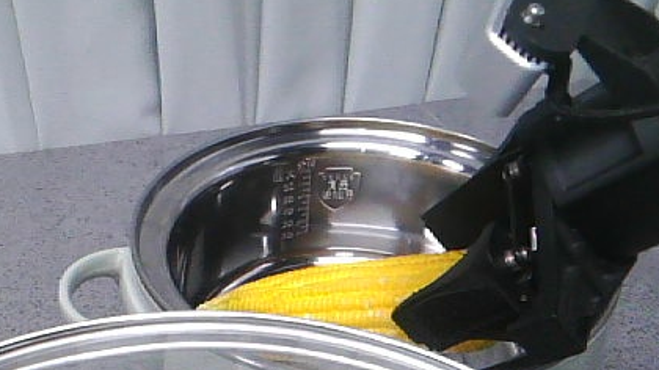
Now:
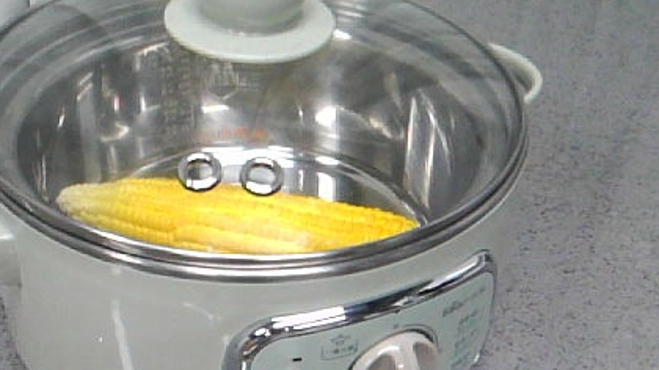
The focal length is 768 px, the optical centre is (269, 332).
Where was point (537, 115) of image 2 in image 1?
hidden
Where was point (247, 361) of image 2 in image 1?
out of view
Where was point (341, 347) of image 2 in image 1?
out of view
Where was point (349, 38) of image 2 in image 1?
[457, 167]
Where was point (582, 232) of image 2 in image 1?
out of view
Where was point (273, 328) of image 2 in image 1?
out of view
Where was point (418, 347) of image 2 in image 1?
out of view
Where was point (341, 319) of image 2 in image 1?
out of view
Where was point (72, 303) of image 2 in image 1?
out of view
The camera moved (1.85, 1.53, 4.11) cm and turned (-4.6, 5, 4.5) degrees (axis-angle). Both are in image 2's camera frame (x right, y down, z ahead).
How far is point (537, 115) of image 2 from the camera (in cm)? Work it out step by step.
Match in image 1: hidden, so can't triangulate
Depth ≈ 59.5 cm
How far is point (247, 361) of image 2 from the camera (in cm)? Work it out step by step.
Match in image 1: out of view, so can't triangulate
Depth ≈ 27.2 cm
